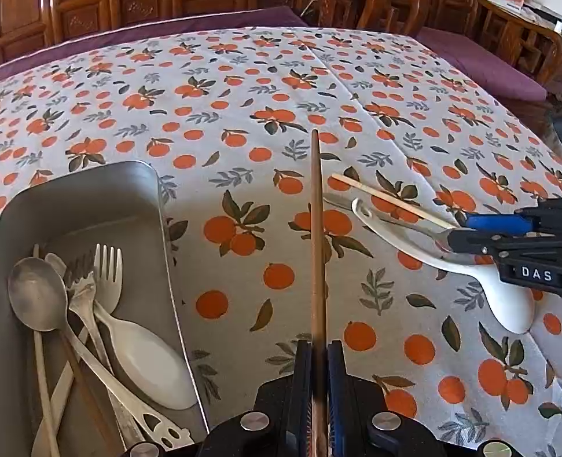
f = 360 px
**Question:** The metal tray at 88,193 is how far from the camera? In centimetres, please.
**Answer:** about 23.3 centimetres

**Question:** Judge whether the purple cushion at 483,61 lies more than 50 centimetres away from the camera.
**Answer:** yes

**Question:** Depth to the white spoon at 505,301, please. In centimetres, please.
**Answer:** about 21.2 centimetres

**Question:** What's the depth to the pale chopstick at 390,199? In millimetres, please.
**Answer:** about 296 millimetres

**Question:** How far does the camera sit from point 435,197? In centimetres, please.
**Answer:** about 31.0 centimetres

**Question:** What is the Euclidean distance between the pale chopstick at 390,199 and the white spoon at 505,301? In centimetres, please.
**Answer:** about 13.0 centimetres

